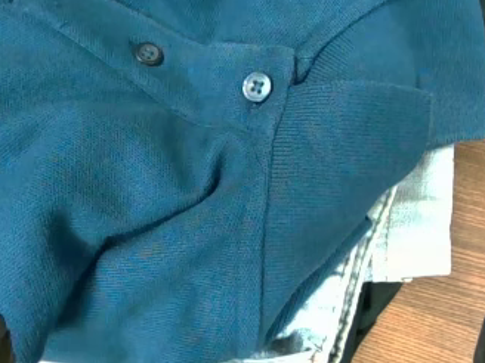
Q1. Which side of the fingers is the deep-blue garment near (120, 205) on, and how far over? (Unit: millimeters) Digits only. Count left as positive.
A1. 44

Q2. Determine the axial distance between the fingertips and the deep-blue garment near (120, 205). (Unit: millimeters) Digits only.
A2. 74

